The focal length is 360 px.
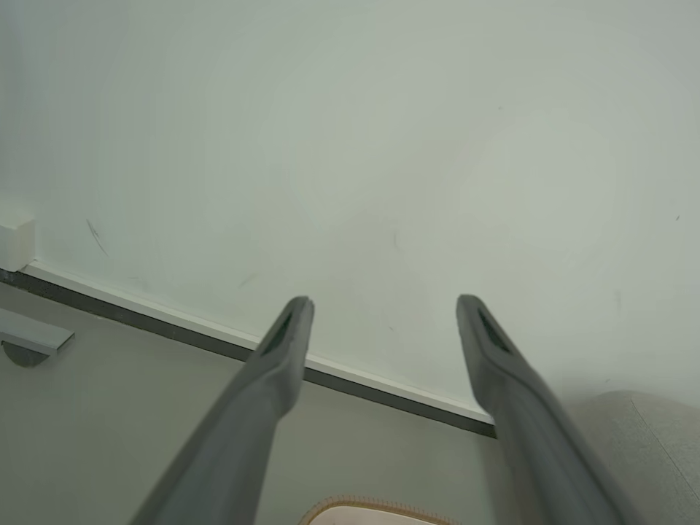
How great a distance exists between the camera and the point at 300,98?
1.650 feet

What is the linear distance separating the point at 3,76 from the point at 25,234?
24.0 cm

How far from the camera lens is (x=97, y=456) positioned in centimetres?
50.0

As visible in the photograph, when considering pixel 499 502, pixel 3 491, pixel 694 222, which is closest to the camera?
pixel 3 491

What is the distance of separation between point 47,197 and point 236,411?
71.7cm

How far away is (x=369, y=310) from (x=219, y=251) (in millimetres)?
281

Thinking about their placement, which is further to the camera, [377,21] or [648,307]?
[648,307]

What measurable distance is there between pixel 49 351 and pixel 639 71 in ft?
3.027

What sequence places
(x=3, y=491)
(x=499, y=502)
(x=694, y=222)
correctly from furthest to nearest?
(x=499, y=502), (x=694, y=222), (x=3, y=491)

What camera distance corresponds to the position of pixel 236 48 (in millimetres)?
481

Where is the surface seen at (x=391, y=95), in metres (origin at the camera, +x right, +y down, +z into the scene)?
(0.057, -0.229, 0.490)

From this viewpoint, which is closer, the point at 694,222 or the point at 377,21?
the point at 377,21

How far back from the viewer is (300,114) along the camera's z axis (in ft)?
1.679

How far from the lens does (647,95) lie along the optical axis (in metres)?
0.459

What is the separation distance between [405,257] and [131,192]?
450mm

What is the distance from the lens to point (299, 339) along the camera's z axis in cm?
9.3

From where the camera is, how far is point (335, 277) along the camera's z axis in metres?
0.630

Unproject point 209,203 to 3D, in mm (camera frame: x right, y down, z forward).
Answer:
(-221, -93, 583)

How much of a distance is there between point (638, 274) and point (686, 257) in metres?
0.083

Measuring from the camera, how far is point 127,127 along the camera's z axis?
538 mm

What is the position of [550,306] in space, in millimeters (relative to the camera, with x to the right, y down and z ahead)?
(371, 81, 627)

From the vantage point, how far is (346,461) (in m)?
0.629

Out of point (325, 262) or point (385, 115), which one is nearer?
point (385, 115)
